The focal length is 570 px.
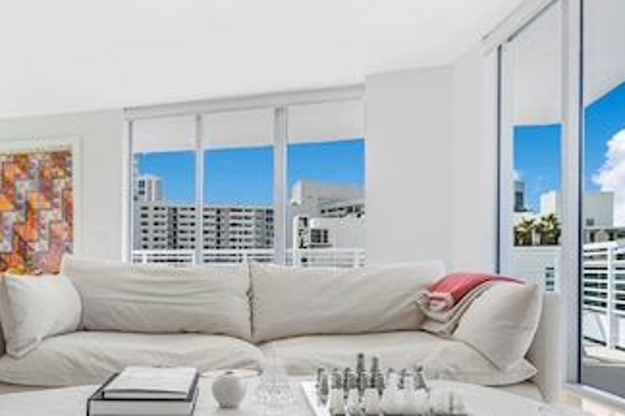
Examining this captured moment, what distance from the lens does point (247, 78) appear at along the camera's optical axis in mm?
5104

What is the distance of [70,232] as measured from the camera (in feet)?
18.9

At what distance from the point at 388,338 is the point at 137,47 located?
305 cm

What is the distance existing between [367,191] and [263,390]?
390 cm

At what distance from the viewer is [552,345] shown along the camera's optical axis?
2272 millimetres

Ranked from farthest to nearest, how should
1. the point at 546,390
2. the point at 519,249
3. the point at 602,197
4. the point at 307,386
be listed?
the point at 519,249
the point at 602,197
the point at 546,390
the point at 307,386

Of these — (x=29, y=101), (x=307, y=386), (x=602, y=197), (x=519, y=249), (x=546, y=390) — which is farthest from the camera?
(x=29, y=101)

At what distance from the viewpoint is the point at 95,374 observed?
78.7 inches

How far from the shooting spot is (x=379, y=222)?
5.10m

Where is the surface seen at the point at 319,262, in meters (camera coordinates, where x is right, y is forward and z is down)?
(0.04, 5.64, 0.56)

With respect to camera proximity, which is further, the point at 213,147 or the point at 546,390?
the point at 213,147

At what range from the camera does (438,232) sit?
4976 millimetres

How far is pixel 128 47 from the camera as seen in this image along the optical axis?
431 cm

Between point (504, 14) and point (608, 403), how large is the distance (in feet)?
8.44

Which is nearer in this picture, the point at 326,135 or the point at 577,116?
the point at 577,116

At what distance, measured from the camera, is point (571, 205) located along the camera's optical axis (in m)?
3.59

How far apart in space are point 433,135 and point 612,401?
2.60m

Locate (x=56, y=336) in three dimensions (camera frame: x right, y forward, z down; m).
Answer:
(-1.07, 2.20, 0.53)

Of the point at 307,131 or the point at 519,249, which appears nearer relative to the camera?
the point at 519,249

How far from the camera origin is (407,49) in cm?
470

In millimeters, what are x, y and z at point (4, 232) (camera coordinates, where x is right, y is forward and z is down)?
(-3388, 5829, 258)

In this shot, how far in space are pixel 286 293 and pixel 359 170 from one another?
9.86ft

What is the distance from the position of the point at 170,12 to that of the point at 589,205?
2.84 metres
